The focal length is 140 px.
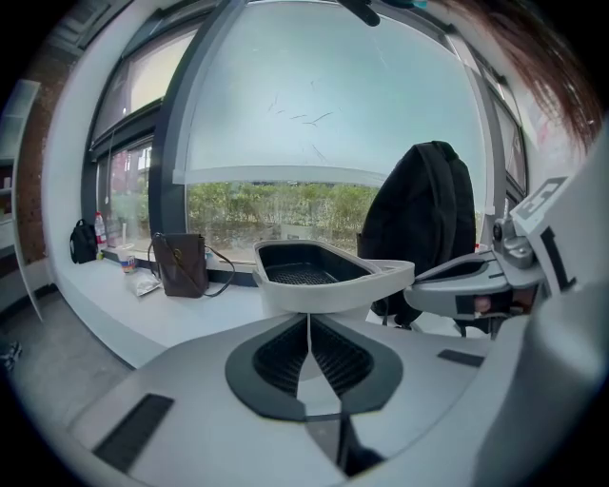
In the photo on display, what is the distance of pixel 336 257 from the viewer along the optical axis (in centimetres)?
27.8

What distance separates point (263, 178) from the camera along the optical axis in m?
0.445

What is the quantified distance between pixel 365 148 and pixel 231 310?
26.16 inches

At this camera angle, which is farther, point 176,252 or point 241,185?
point 241,185

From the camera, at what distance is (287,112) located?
0.394 metres

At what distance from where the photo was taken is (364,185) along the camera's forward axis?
47.4 centimetres

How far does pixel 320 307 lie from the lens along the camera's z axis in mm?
98

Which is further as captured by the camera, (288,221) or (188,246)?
(288,221)

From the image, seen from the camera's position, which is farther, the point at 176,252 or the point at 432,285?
the point at 176,252

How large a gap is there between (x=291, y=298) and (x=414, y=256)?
1.190ft

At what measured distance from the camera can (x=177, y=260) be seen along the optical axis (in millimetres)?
333

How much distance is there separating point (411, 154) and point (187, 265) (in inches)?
25.03

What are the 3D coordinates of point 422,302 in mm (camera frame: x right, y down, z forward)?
(113, 59, 111)

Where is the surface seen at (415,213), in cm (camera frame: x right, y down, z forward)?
(27.8, -7.2, 31.2)

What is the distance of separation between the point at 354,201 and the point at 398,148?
277mm

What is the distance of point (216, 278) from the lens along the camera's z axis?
0.446 m

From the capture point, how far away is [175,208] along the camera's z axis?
16.02 inches

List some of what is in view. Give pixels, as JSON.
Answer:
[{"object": "container", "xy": [328, 286]}]
